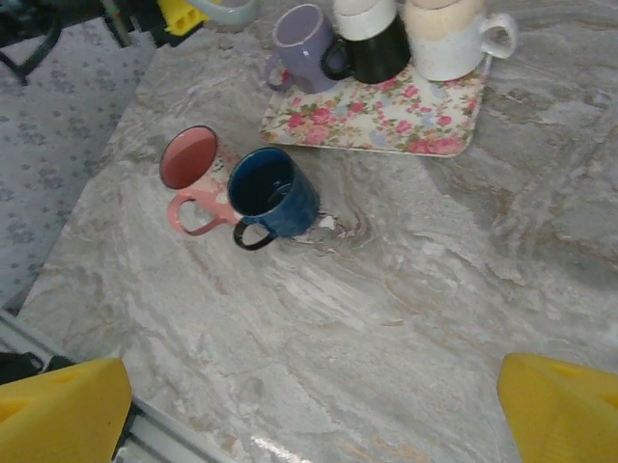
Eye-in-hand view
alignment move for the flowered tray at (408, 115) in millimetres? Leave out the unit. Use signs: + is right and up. (+127, +2)
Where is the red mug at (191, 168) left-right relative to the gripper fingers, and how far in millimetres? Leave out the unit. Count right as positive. -155
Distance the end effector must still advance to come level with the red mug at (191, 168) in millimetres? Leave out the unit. 414
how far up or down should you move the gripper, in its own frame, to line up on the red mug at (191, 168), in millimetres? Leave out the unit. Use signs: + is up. -63
